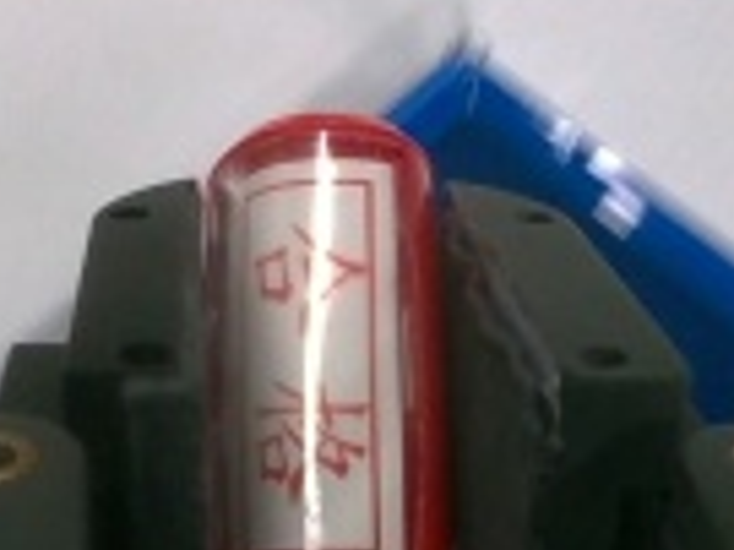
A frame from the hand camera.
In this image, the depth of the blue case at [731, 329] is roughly 18 centimeters.
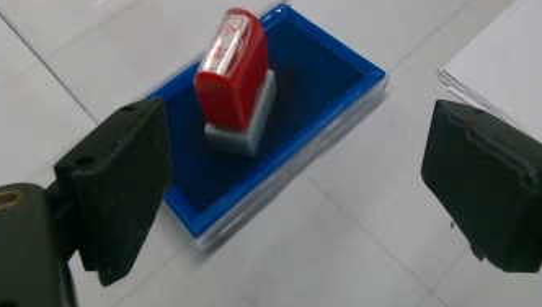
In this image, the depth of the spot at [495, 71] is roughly 20 centimeters.
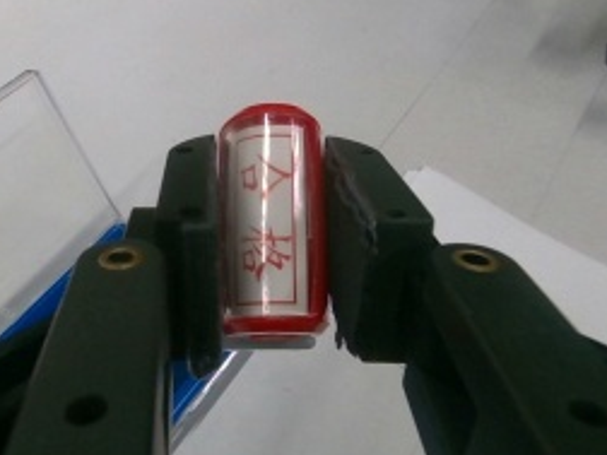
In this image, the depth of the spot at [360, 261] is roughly 9 centimeters.
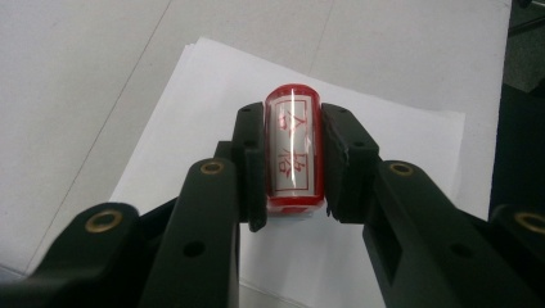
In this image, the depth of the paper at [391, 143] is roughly 14 centimeters.
